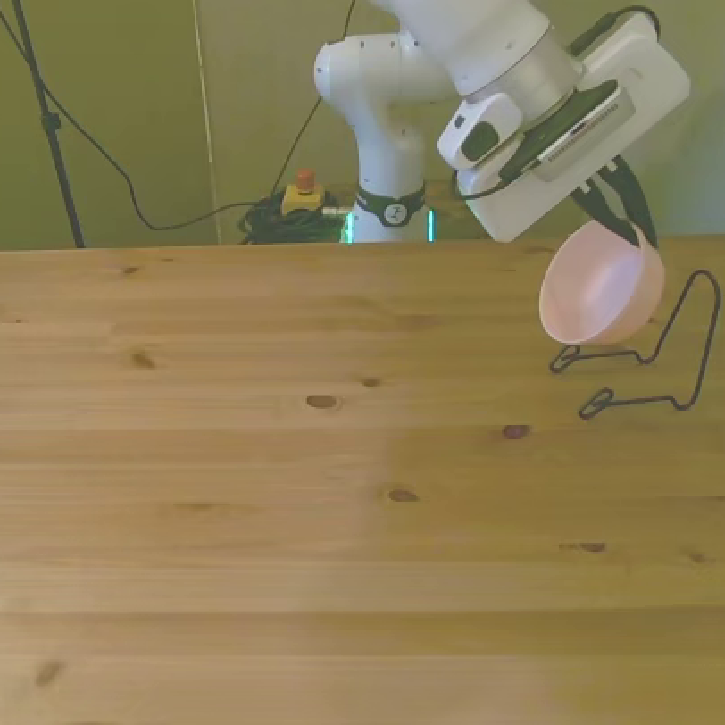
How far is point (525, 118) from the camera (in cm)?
55.6
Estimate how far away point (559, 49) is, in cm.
54.4
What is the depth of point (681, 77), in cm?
56.4
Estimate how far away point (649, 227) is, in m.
0.619
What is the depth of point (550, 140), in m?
0.586
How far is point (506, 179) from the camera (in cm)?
59.9
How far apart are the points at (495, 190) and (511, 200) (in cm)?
1.7
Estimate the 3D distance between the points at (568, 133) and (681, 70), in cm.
9.5
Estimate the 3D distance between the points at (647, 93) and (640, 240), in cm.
12.8
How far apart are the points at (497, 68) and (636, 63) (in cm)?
11.9
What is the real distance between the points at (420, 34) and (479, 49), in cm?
4.7
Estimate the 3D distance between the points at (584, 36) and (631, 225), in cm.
16.8
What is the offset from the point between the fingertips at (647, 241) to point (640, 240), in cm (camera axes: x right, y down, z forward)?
-1.3, -0.1, -1.2
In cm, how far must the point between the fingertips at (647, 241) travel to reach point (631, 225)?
3.1
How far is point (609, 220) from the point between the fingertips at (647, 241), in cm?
5.0
